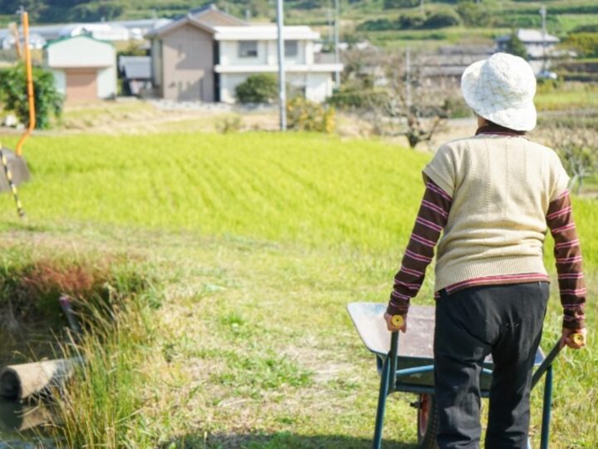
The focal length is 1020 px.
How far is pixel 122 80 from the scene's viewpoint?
55.4 metres

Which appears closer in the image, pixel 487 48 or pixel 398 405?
pixel 398 405

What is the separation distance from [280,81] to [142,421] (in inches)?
1052

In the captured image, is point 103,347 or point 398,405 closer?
point 398,405

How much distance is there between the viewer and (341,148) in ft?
68.0

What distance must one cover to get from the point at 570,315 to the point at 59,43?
46280 millimetres

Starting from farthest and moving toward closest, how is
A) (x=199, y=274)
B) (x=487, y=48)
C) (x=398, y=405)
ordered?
(x=487, y=48) > (x=199, y=274) > (x=398, y=405)

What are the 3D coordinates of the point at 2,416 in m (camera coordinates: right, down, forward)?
(-1.89, 1.22, 6.54)

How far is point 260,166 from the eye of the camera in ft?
58.4

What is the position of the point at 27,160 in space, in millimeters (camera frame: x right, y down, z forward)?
(-4811, -1127, 18172)

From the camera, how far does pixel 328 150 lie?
66.5 ft

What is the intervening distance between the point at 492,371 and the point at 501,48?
121 feet

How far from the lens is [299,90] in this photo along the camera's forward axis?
4972cm

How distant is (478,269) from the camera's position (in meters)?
3.44

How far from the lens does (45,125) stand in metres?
30.2

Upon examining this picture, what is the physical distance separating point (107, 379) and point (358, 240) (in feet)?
20.1

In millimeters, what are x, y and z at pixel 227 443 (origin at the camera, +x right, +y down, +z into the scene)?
(-314, 969, 4535)

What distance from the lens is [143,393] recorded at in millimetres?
5113

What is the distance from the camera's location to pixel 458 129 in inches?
1591

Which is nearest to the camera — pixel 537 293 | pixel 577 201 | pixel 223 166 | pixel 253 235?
pixel 537 293

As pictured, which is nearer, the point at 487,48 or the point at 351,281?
the point at 351,281

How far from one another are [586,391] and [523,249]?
189cm

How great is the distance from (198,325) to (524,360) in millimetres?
3056
